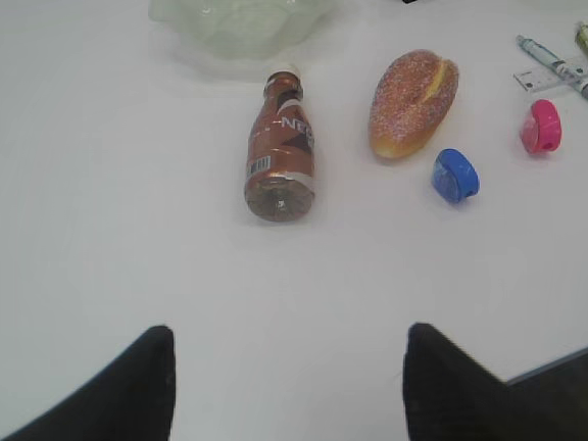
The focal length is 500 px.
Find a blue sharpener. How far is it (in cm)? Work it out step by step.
Position in the image: (456, 183)
Endpoints: (439, 155), (466, 196)
Apparent size = sqrt((466 - 439)^2 + (196 - 155)^2) = 49 px
True size: about 3.8 cm
Distance = focal length * true size / apparent size = 500 * 3.8 / 49 = 38.8 cm
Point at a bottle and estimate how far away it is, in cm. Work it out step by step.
Position in the image: (280, 194)
Endpoints: (249, 144), (312, 144)
Apparent size = 312 - 249 = 63 px
True size: about 5.3 cm
Distance = focal length * true size / apparent size = 500 * 5.3 / 63 = 42.1 cm
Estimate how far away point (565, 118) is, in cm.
45.1
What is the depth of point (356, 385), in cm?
34.1
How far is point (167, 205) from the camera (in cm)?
45.8
